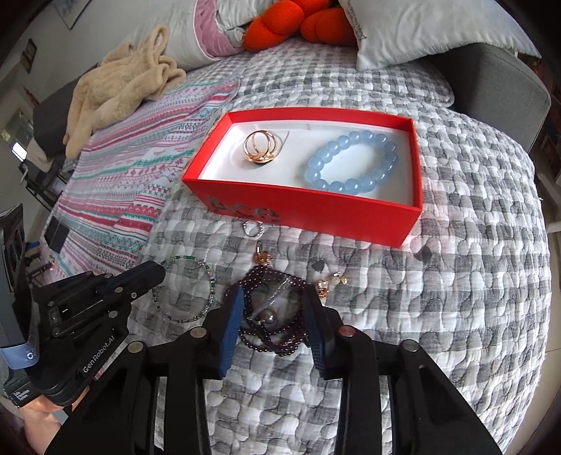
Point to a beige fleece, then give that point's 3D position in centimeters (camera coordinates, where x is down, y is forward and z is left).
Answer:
(119, 87), at (-65.0, 57.9, 67.7)

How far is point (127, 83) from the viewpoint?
550 mm

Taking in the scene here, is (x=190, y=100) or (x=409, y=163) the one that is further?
(x=190, y=100)

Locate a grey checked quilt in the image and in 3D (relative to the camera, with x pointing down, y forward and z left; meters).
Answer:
[455,263], at (0.021, 0.126, -0.146)

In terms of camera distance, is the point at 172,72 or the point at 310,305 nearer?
the point at 310,305

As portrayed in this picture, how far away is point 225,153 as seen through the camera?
0.193 m

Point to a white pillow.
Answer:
(420, 27)

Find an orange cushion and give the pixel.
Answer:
(280,25)

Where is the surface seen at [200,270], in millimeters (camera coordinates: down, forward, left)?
(31, 188, 67)

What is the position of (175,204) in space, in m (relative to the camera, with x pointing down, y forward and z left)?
(-0.039, 0.244, 0.122)

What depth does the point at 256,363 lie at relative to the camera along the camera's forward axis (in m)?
0.141

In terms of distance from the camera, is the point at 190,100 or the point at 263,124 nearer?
the point at 263,124

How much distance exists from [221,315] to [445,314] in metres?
0.155

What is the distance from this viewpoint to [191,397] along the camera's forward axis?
44 millimetres

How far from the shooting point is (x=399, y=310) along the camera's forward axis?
0.425ft

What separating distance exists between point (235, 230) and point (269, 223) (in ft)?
0.111

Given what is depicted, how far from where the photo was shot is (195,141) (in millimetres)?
357

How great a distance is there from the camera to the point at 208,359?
63mm

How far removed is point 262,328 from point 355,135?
168 millimetres

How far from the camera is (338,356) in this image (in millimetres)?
68

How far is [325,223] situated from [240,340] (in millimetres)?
111
